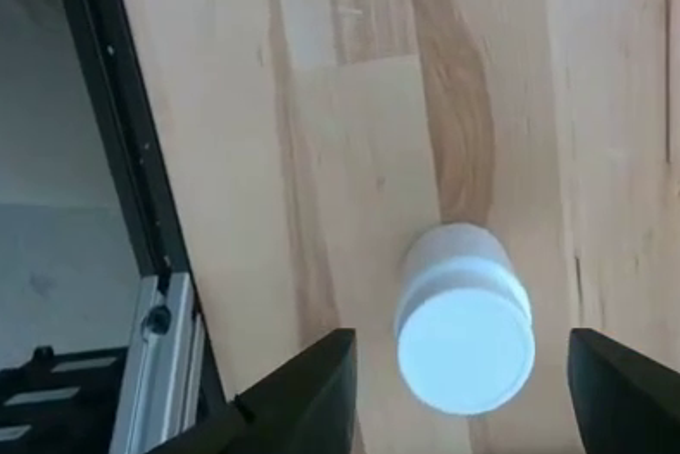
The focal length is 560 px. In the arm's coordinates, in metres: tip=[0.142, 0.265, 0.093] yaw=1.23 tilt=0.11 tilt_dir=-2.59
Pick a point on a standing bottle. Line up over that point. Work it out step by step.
Standing bottle: pixel (456, 252)
Where the gripper would land: (474, 304)
Offset right in the picture ≈ -0.006 m
Offset up in the picture ≈ 0.004 m
Picture right, in the arm's axes = (cos(yaw), sin(yaw)) = (cos(1.23), sin(1.23)) = (0.334, 0.942)
Picture up, in the arm's axes = (-sin(yaw), cos(yaw)) = (-0.942, 0.334)
Move = offset right × picture right + offset up × picture up = -0.006 × (0.334, 0.942) + 0.004 × (-0.942, 0.334) = (-0.006, -0.004) m
New position = tip + move = (0.142, 0.265) + (-0.006, -0.004) = (0.136, 0.261) m
Length of the move = √((-0.006)² + (-0.004)²) = 0.007 m
Lined up before the move (within 0.02 m)? 0.007 < 0.02, so yes
